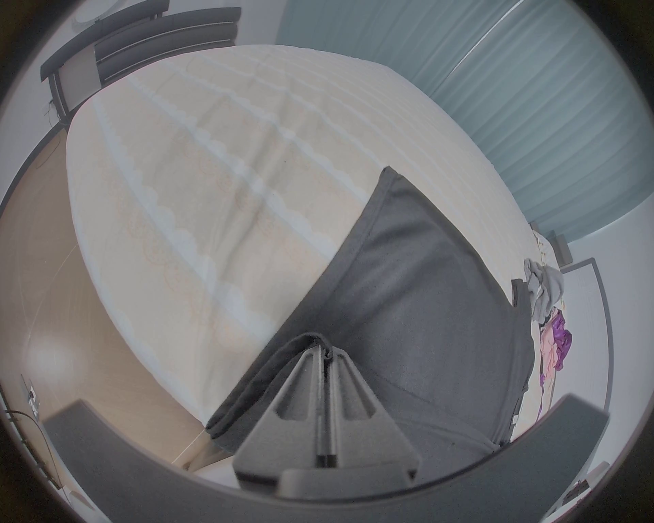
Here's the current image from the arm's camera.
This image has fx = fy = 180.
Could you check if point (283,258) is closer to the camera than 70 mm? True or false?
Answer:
false
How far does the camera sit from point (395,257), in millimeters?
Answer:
~163 mm
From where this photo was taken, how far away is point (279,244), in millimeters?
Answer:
~131 mm
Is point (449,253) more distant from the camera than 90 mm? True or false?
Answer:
true
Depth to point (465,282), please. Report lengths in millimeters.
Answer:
~197 mm
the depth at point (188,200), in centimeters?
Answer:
~11.4 cm
